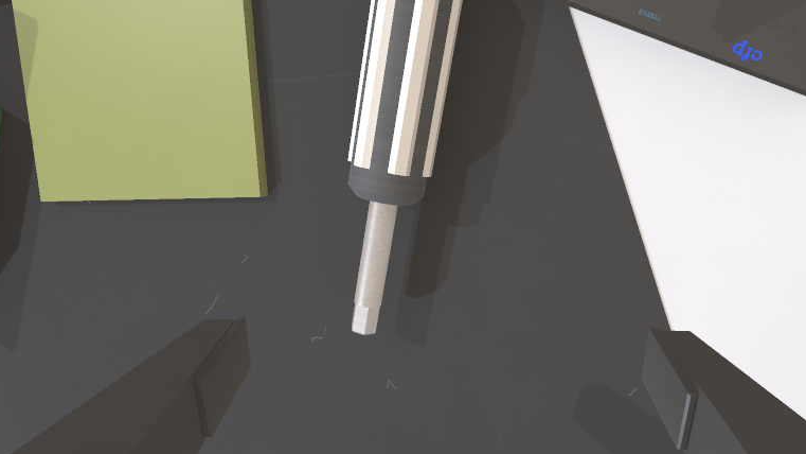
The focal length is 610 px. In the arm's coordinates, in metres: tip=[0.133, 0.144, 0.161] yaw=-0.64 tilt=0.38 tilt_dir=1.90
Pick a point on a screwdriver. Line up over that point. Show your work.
Screwdriver: at (396, 126)
Spot straight below the gripper: (509, 286)
Error right in the image ≈ -0.030 m
Error up in the image ≈ 0.051 m
Image right, in the arm's axes = (cos(yaw), sin(yaw)) = (cos(-0.64), sin(-0.64)) = (0.802, -0.597)
Image up, in the arm's axes = (-sin(yaw), cos(yaw)) = (0.597, 0.802)
Move = error right * image right + error up * image up = -0.030 * (0.802, -0.597) + 0.051 * (0.597, 0.802) = (0.006, 0.059) m
New position = tip + move = (0.133, 0.144) + (0.006, 0.059) = (0.139, 0.203) m
Length of the move = sqrt(0.006^2 + 0.059^2) = 0.059 m
Lined up to begin with (within 0.02 m)? 0.059 >= 0.02, so no
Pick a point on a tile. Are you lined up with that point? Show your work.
Tile: at (142, 99)
Spot straight below the gripper: (509, 286)
Error right in the image ≈ -0.143 m
Error up in the image ≈ 0.060 m
Image right, in the arm's axes = (cos(yaw), sin(yaw)) = (cos(-0.64), sin(-0.64)) = (0.802, -0.597)
Image up, in the arm's axes = (-sin(yaw), cos(yaw)) = (0.597, 0.802)
Move = error right * image right + error up * image up = -0.143 * (0.802, -0.597) + 0.060 * (0.597, 0.802) = (-0.079, 0.133) m
New position = tip + move = (0.133, 0.144) + (-0.079, 0.133) = (0.054, 0.277) m
Length of the move = sqrt((-0.079)^2 + 0.133^2) = 0.155 m
Lined up (within 0.02 m)? 0.155 >= 0.02, so no
